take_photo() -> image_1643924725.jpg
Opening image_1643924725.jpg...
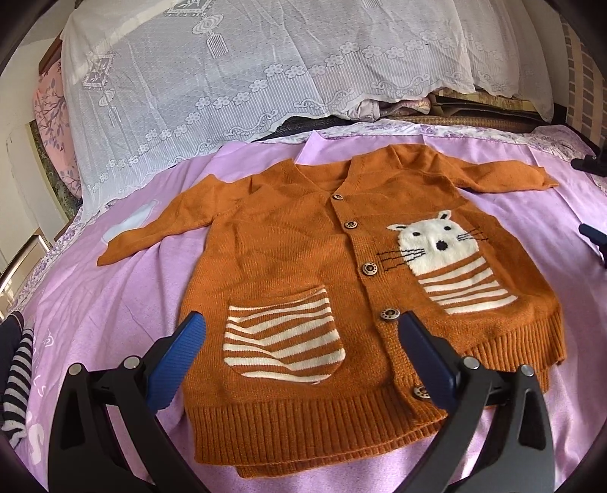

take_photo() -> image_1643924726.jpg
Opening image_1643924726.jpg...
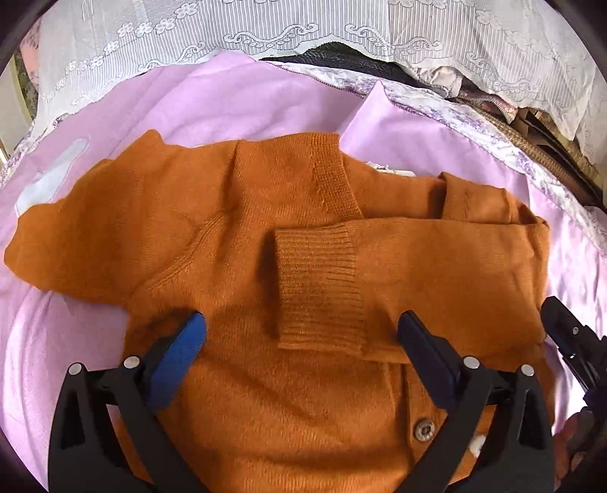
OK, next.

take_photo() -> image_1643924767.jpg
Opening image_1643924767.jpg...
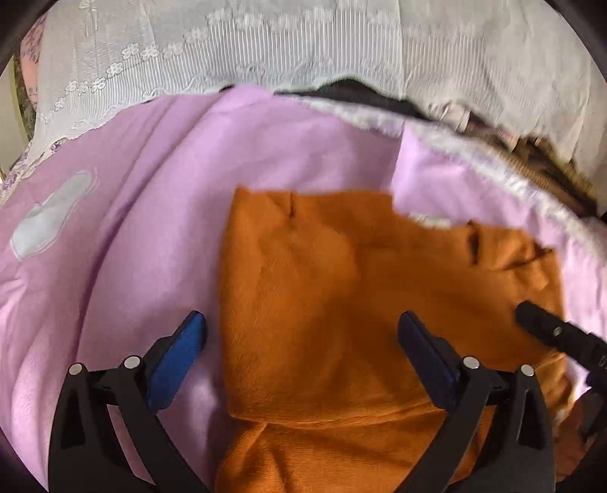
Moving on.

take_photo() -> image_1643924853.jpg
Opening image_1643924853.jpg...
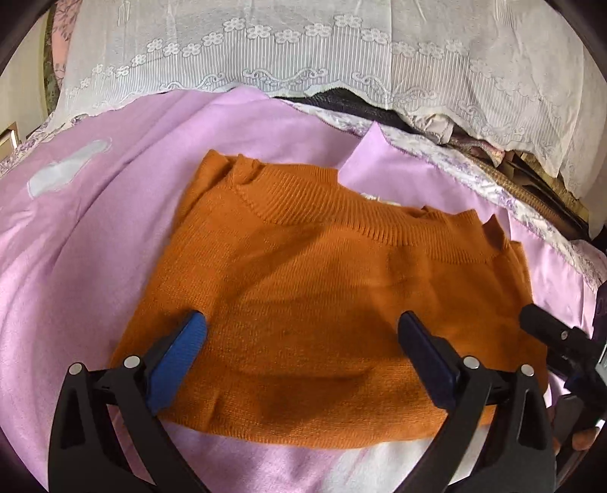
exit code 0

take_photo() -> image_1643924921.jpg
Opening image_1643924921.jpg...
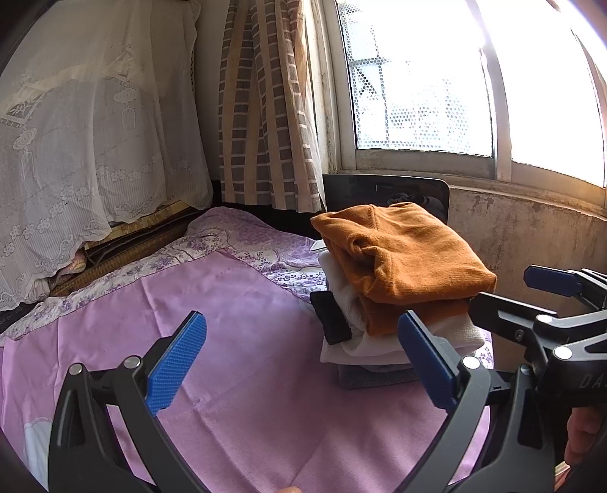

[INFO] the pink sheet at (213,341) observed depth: 31 cm
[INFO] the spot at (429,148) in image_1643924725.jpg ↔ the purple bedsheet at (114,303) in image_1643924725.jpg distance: 49 cm
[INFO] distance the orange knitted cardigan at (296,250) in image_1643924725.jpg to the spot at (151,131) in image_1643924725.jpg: 74 cm
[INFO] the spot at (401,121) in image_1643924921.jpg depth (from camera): 64 cm
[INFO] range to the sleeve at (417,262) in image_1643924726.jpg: 13 cm
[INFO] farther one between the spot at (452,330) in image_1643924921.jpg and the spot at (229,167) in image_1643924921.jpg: the spot at (229,167) in image_1643924921.jpg
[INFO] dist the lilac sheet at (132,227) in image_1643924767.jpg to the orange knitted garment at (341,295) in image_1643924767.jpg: 14 cm
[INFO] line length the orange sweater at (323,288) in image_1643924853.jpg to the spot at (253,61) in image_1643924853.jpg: 49 cm
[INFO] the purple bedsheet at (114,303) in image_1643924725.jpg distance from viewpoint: 20 cm
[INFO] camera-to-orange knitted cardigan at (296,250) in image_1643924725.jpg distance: 22 cm
